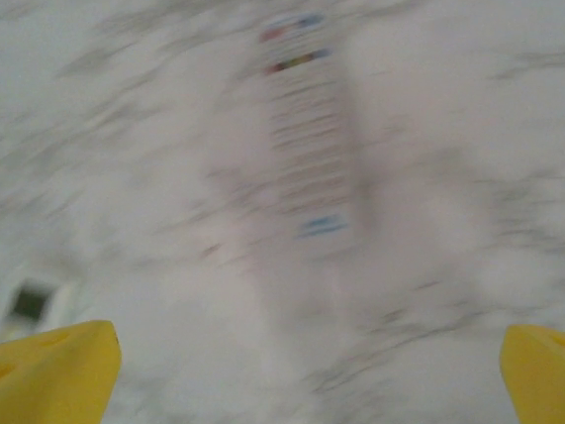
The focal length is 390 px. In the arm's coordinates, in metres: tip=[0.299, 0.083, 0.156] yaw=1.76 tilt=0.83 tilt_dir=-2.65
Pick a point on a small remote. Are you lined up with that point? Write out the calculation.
Small remote: at (310, 135)
Going straight down, the gripper lands at: (390, 337)
Gap right in the image ~ -0.039 m
Gap up in the image ~ 0.121 m
Image right, in the arm's axes = (cos(yaw), sin(yaw)) = (cos(1.76), sin(1.76)) = (-0.188, 0.982)
Image up, in the arm's axes = (-sin(yaw), cos(yaw)) = (-0.982, -0.188)
Move = gap right * image right + gap up * image up = -0.039 * (-0.188, 0.982) + 0.121 * (-0.982, -0.188) = (-0.111, -0.061) m
Goal = tip + move = (0.299, 0.083) + (-0.111, -0.061) = (0.188, 0.022) m
Distance to move = sqrt((-0.111)**2 + (-0.061)**2) = 0.127 m
Lined up (within 0.02 m)? 0.127 >= 0.02, so no
